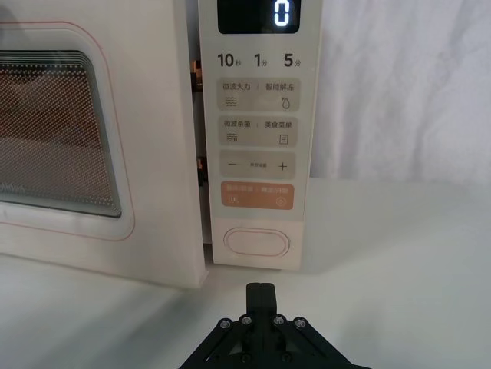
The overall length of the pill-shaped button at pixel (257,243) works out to 5.7 centimeters.
